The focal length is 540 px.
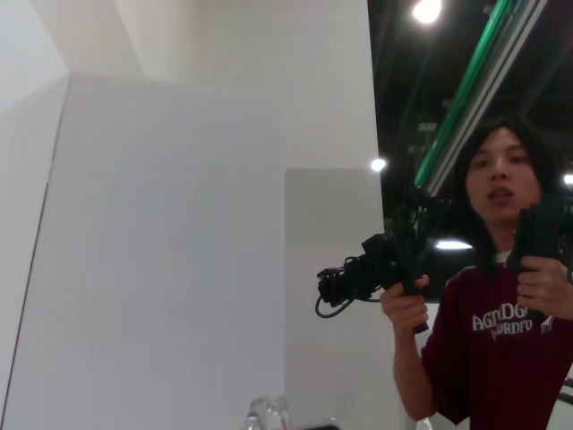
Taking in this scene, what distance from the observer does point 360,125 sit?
93.14 inches

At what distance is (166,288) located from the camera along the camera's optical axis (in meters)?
0.853

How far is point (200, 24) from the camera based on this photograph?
255.1cm

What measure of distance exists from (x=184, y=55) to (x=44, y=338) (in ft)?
5.578

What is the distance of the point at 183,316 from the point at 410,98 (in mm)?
4568

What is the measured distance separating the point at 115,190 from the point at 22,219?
152mm

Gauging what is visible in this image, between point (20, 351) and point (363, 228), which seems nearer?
point (20, 351)

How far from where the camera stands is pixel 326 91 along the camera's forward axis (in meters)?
2.430

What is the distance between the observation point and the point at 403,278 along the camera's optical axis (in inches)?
36.76

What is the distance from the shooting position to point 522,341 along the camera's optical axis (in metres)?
1.017

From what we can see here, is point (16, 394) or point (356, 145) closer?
point (16, 394)

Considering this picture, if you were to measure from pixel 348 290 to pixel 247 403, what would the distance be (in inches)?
11.07

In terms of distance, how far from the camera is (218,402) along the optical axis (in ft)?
2.591

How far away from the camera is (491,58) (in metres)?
3.407

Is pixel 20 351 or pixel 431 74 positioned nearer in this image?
pixel 20 351

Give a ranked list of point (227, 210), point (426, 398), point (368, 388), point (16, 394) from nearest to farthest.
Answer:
point (16, 394)
point (227, 210)
point (426, 398)
point (368, 388)

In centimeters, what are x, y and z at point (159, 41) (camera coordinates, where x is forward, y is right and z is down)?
(186.9, -41.1, -59.9)

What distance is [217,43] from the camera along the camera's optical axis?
8.251 feet

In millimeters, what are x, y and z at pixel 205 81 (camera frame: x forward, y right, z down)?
(2436, -334, -608)

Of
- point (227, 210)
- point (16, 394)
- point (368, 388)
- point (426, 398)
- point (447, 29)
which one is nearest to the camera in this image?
point (16, 394)

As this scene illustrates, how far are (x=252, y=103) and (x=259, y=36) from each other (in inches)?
65.18

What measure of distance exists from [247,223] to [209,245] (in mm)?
73

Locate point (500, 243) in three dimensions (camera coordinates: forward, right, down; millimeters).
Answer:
(1121, 447, 53)
